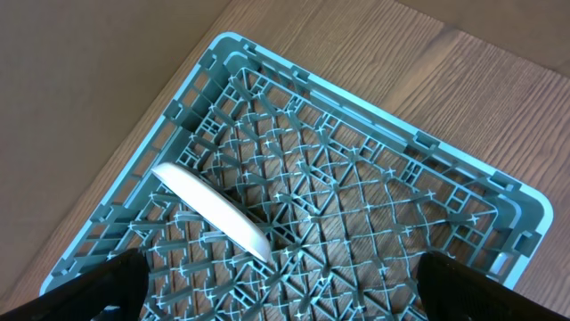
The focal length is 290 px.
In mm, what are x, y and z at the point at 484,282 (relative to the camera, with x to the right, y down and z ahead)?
(49, 30, 69)

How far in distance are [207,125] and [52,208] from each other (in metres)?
0.322

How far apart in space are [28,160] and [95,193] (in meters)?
0.133

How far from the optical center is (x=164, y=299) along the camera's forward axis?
18.29 inches

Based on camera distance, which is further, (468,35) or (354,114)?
(468,35)

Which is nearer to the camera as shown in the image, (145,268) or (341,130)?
(145,268)

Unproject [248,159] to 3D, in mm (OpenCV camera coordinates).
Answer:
(-58, 0, 491)

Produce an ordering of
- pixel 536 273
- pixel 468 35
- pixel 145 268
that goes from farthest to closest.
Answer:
pixel 468 35, pixel 536 273, pixel 145 268

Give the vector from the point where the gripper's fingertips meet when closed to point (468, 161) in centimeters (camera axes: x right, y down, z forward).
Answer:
(21.6, -3.2, 23.9)

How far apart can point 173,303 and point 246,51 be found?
42.4cm

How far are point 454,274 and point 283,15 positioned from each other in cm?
55.7

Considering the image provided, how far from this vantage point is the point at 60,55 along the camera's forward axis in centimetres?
38.9

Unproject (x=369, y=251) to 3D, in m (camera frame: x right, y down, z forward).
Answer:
(0.127, 0.134, 0.422)

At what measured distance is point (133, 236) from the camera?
50.7cm

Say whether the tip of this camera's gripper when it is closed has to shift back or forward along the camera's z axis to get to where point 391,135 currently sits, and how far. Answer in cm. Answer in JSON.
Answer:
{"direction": "forward", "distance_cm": 30.6}

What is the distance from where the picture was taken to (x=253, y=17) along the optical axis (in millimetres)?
556

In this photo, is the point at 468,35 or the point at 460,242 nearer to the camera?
the point at 460,242

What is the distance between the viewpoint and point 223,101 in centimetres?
52.0

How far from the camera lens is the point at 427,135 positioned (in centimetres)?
34.7

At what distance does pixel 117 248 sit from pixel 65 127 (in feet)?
0.713

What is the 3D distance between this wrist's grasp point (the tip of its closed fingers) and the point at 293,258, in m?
0.364

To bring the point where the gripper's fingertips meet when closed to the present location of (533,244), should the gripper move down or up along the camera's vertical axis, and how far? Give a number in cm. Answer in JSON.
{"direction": "down", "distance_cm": 5.7}

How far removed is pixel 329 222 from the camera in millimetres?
444

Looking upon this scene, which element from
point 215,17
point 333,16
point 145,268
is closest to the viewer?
point 145,268

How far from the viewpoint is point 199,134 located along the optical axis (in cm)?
51.4

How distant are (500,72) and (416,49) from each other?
12.9cm

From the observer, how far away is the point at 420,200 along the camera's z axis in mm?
415
